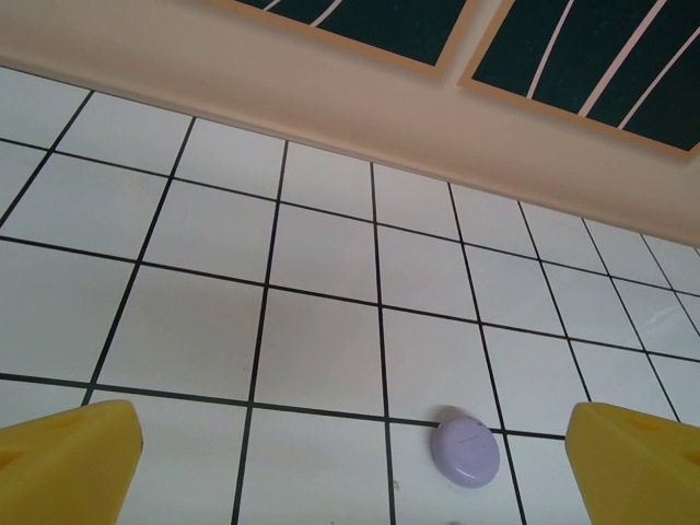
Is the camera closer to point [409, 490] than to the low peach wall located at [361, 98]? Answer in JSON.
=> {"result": true}
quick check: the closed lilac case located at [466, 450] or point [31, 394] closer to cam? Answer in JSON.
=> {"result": "point [31, 394]"}
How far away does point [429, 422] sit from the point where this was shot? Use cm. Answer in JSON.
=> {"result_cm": 32.6}
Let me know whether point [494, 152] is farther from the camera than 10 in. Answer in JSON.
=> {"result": true}
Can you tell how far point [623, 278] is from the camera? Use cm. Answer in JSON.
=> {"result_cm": 52.1}
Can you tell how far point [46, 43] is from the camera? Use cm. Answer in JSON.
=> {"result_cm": 43.4}
